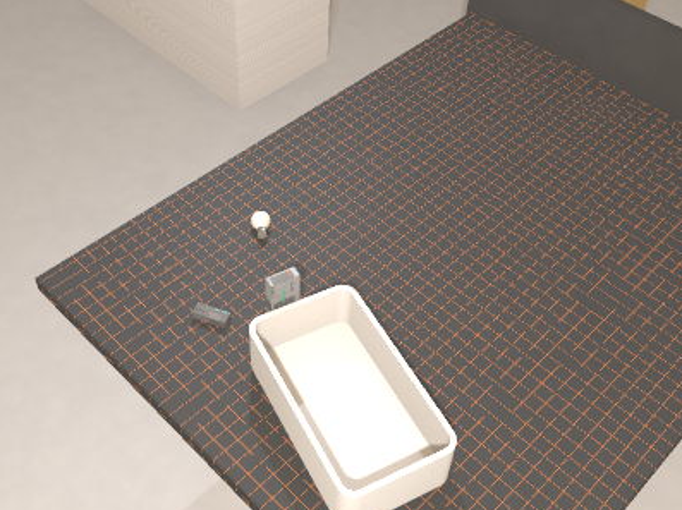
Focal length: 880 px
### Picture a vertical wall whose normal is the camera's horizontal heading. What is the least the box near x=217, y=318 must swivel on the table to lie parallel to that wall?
About 20°

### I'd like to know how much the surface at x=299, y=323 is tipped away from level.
About 90°

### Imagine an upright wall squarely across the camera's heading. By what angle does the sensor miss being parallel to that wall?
About 49°

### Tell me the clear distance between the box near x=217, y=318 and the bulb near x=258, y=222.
About 147mm

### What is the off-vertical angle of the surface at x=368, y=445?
About 90°

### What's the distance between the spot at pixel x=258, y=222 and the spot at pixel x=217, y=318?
About 183mm

